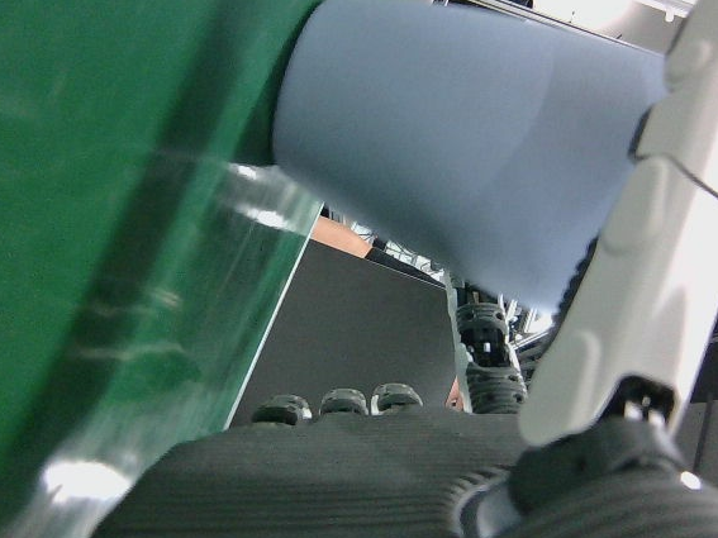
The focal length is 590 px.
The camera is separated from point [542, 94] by four inches.
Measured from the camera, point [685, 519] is two inches away.
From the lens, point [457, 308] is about seven inches away.
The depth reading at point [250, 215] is six inches.
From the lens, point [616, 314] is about three inches away.
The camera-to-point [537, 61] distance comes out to four inches.
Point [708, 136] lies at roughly three inches from the camera.
